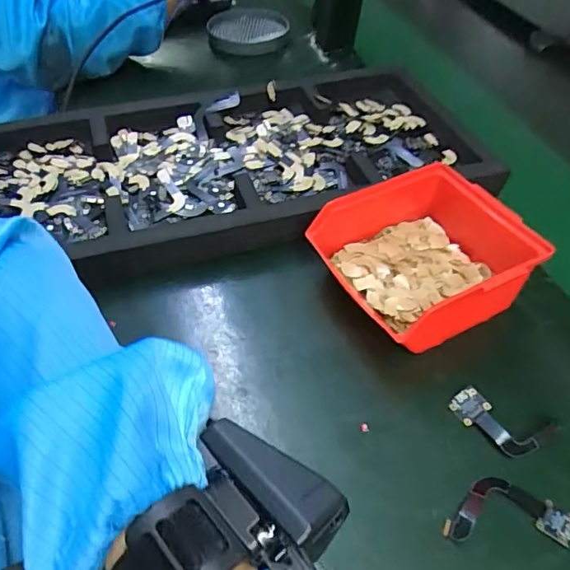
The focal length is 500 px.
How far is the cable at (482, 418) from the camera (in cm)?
32.4
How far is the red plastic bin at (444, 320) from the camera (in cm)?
38.2
